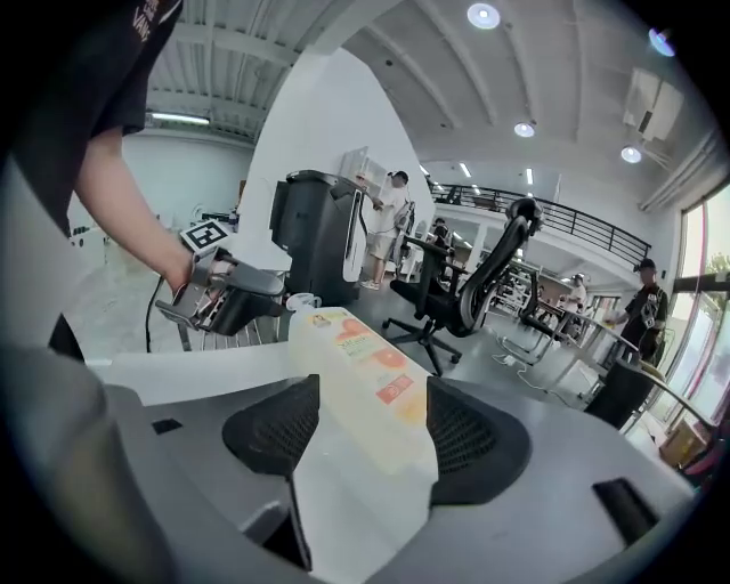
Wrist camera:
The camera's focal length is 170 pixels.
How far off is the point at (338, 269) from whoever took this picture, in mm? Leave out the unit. 1422
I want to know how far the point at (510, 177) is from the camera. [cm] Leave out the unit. 425.5
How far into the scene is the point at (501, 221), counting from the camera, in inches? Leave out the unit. 178.2
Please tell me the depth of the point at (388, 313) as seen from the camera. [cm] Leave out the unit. 184.7
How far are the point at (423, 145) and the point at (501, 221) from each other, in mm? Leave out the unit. 4472
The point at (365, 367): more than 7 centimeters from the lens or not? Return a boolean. true
